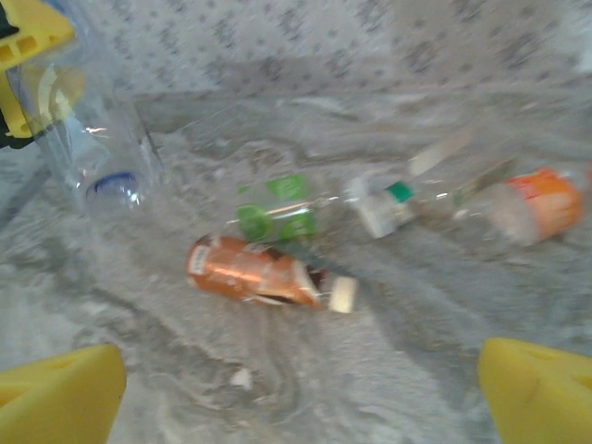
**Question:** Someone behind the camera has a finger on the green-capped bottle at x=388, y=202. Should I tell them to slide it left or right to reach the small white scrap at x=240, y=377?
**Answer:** left

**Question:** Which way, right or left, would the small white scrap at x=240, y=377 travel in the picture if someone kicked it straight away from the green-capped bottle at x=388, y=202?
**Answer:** left

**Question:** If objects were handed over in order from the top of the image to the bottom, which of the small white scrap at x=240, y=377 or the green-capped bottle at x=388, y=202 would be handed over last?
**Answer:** the small white scrap

